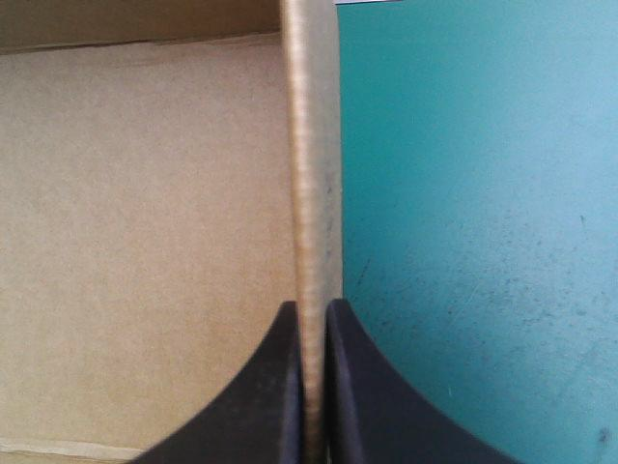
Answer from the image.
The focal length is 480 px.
1. Estimate the distance between the camera and the spot at <153, 376>.
[a] 43.2 centimeters
[b] 9.4 centimeters
[c] 20.2 centimeters
c
2. Estimate the camera's range to the bench at <463, 193>.
[a] 39.9 centimeters
[b] 16.3 centimeters
[c] 25.5 centimeters
[d] 10.5 centimeters
a
3. Are the camera and the box floor at <146, 243> more than 10 centimeters apart?
[a] Yes
[b] No
a
